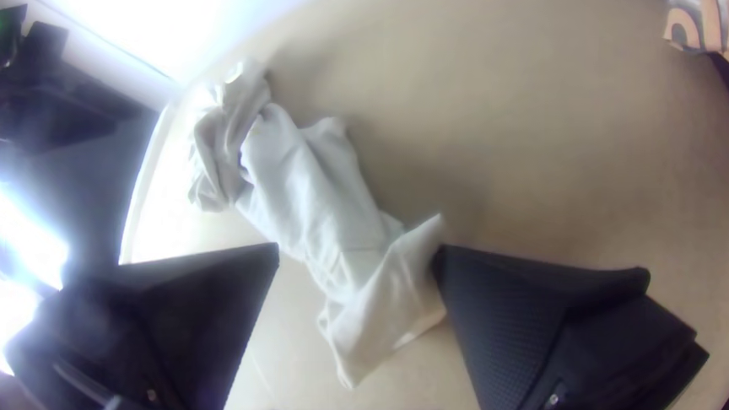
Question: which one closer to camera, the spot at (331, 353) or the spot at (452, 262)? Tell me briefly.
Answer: the spot at (452, 262)

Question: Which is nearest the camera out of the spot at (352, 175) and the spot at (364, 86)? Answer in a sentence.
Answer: It's the spot at (352, 175).

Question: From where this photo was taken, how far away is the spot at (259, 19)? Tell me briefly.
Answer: Looks like 22.9 inches.

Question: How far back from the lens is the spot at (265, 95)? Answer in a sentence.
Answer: I'd estimate 12.8 inches.

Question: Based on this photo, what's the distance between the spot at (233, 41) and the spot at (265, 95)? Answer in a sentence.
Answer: I'd say 21.7 inches.

